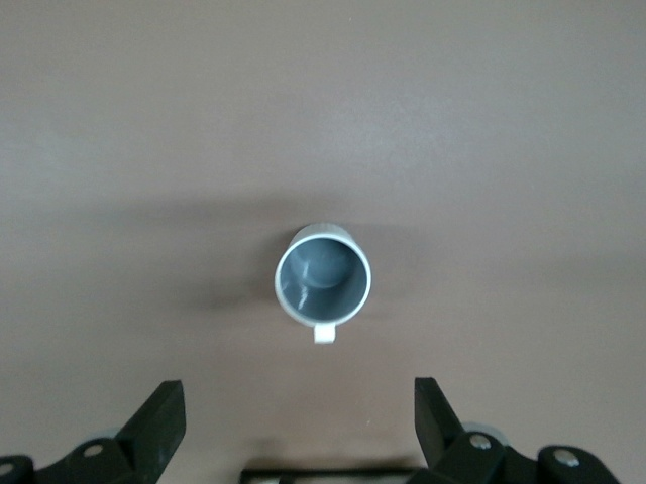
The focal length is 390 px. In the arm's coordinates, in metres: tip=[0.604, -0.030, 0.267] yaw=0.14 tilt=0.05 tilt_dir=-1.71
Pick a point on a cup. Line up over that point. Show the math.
Cup: at (324, 277)
Spot straight below the gripper: (316, 258)
Offset right in the picture ≈ 0.008 m
Offset up in the picture ≈ -0.022 m
Picture right, in the arm's axes = (cos(yaw), sin(yaw)) = (cos(0.14), sin(0.14)) = (0.990, 0.140)
Picture up, in the arm's axes = (-sin(yaw), cos(yaw)) = (-0.140, 0.990)
Move = offset right × picture right + offset up × picture up = 0.008 × (0.990, 0.140) + (-0.022) × (-0.140, 0.990) = (0.011, -0.021) m
Target = tip + move = (0.604, -0.030) + (0.011, -0.021) = (0.615, -0.051) m
Length of the move = √(0.011² + (-0.021)²) = 0.024 m
Lined up already (within 0.02 m)? 0.024 ≥ 0.02, so no
